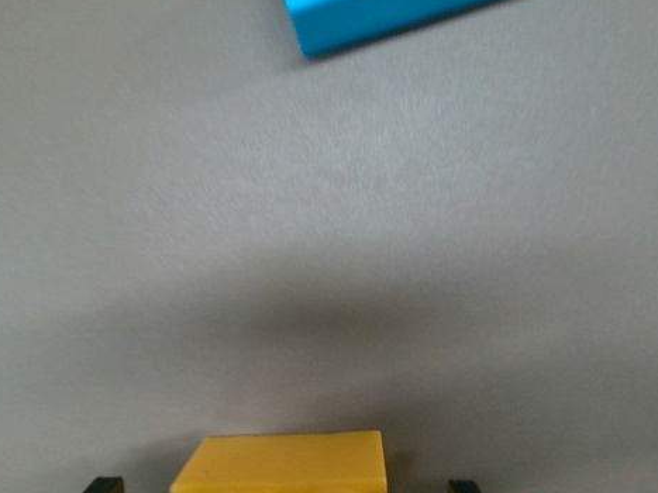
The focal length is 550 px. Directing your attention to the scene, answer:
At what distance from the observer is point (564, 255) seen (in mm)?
180

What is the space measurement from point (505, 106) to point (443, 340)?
7.9 centimetres

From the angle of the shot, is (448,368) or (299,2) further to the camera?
(448,368)

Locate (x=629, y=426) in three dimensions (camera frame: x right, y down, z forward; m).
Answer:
(0.101, 0.061, 0.180)

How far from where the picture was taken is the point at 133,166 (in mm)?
183

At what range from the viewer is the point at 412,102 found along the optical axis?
7.13 inches

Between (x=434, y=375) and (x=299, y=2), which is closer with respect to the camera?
(x=299, y=2)

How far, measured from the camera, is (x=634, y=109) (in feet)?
0.59

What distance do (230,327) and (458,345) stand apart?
0.253ft

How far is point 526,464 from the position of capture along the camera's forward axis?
0.595 ft

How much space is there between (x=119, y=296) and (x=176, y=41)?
0.284 ft

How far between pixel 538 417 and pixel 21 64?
0.688ft

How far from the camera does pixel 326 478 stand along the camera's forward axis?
6.02 inches

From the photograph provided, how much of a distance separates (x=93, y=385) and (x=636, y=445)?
0.19 m

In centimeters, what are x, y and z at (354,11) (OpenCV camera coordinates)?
(0.7, -6.6, 15.8)

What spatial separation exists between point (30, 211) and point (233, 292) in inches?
2.92

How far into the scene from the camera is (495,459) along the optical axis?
18.2 centimetres

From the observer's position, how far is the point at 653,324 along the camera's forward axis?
18.0 cm

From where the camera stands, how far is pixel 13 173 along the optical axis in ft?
0.60

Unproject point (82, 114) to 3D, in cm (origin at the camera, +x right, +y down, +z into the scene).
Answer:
(-8.2, -4.4, 18.3)
